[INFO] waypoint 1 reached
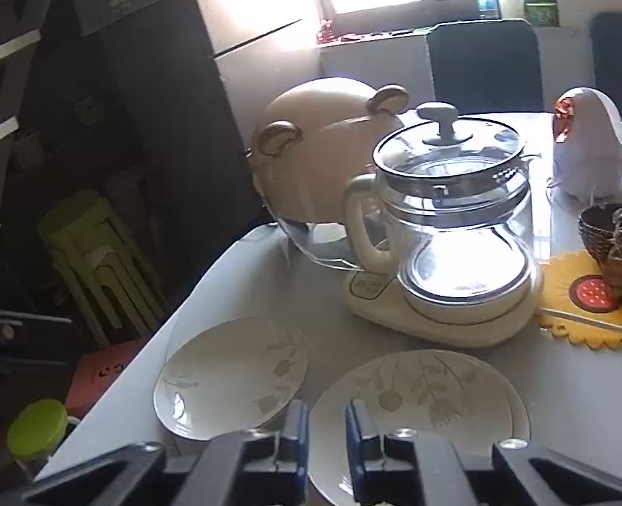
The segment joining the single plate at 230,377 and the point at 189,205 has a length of 146.2 centimetres.
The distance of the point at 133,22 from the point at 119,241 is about 79.6 centimetres.
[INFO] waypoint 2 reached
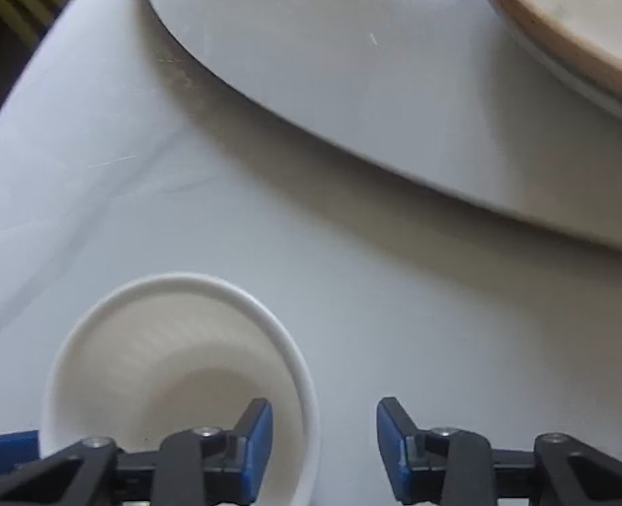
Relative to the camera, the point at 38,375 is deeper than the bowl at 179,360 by 3.4 centimetres.
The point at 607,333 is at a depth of 17.9 centimetres.
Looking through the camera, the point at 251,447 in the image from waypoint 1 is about 9.6 centimetres away.
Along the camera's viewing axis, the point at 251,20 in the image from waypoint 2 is 26.8 centimetres out.
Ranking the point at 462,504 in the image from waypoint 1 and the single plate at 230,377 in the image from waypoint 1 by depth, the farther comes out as the single plate at 230,377 in the image from waypoint 1.
